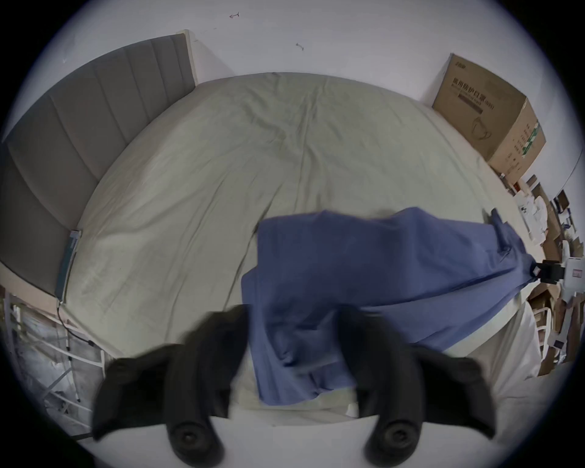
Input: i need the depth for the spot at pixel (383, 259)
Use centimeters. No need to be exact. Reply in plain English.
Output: The depth is 17 cm.
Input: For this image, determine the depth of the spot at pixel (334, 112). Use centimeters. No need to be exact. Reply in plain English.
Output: About 37 cm.
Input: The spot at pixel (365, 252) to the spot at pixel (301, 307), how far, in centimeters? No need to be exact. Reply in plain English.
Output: About 9 cm, straight-line.
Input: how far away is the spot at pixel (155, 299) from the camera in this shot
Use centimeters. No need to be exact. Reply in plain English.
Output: 15 cm from the camera.
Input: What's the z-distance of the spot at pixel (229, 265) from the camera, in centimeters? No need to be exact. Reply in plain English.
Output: Close to 17 cm.
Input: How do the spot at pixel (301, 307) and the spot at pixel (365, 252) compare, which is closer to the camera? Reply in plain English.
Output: The spot at pixel (301, 307) sits closer.
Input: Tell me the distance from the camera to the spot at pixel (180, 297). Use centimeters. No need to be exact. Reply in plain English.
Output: 15 cm from the camera.
